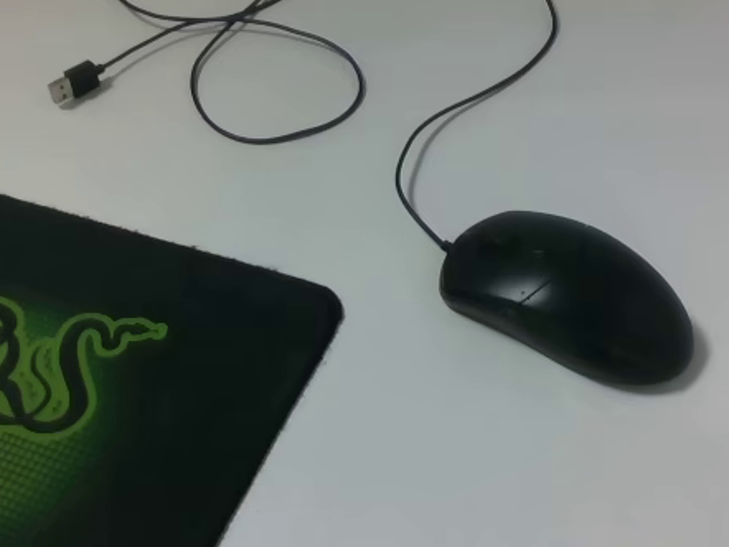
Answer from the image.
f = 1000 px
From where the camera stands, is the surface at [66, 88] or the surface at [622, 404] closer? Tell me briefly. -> The surface at [622, 404], by the look of it.
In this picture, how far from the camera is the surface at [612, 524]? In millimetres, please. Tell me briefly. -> Looks like 385 mm.
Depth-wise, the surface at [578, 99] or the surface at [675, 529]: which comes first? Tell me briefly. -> That would be the surface at [675, 529].
